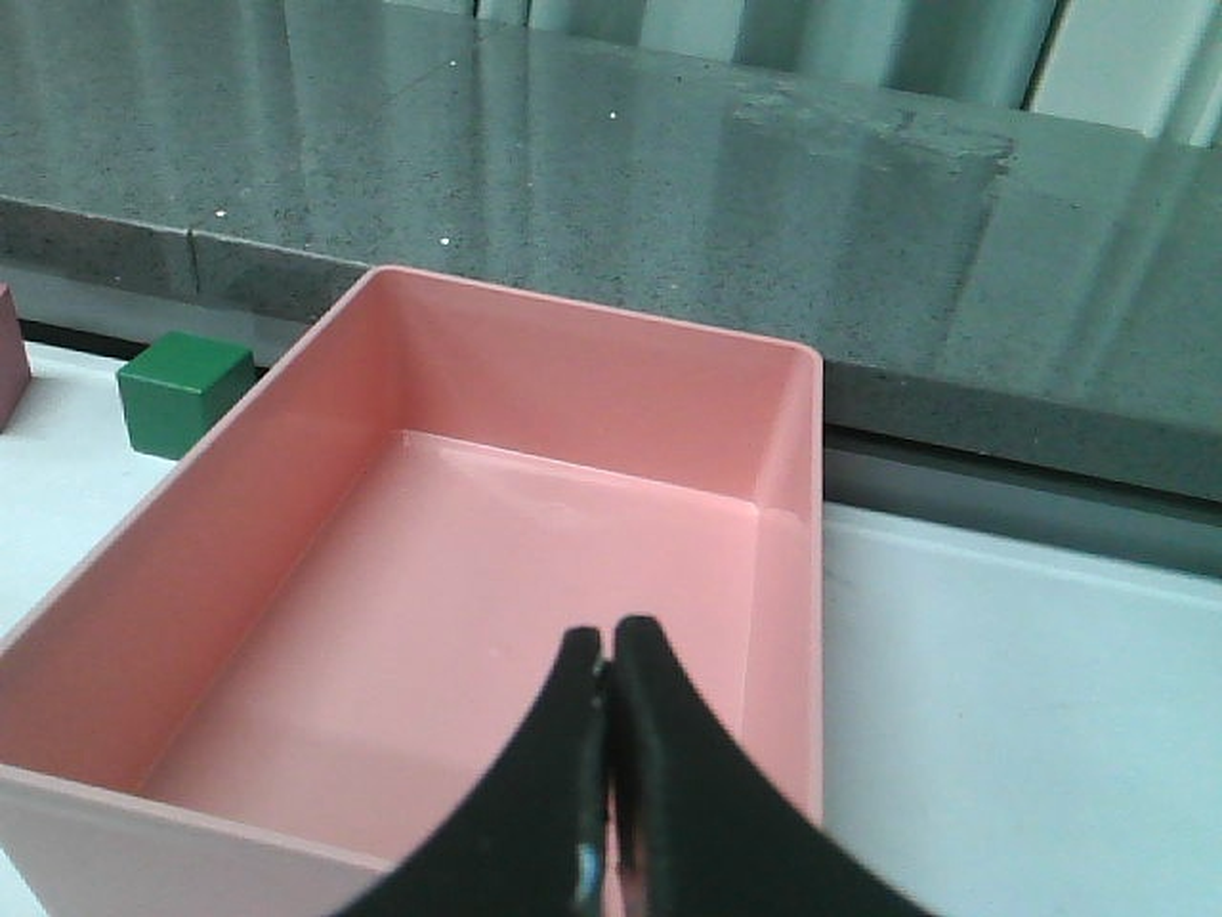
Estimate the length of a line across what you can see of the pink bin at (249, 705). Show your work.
Physical span ≈ 25.5 cm
Opposite edges: (54, 592), (816, 592)
Span in the image = 816 - 54 = 762 px
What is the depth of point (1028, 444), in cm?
50.3
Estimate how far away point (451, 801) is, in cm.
35.9
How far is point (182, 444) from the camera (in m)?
0.506
